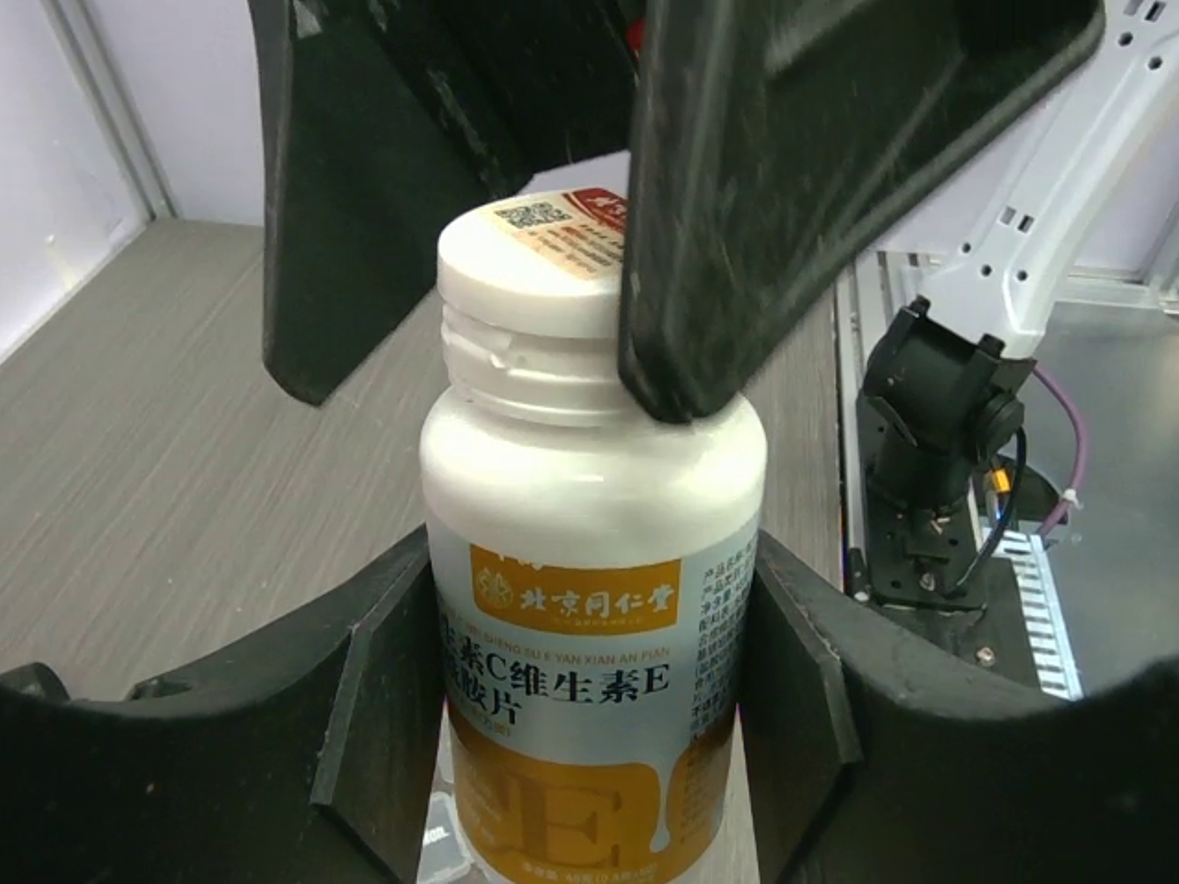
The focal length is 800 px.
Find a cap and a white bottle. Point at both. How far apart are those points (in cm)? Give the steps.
Cap: at (532, 275), depth ~ 8.7 cm
White bottle: at (593, 499), depth ~ 9.5 cm
Gap in the image plane ~ 2.6 cm
Depth gap = 9.5 - 8.7 = 0.8 cm
Total distance = sqrt(gap in the image plane**2 + depth gap**2) = sqrt(2.6**2 + 0.8**2) = 2.7 cm
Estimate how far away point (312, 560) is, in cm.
53.6
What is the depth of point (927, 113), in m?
0.10
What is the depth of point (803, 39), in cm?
8.5
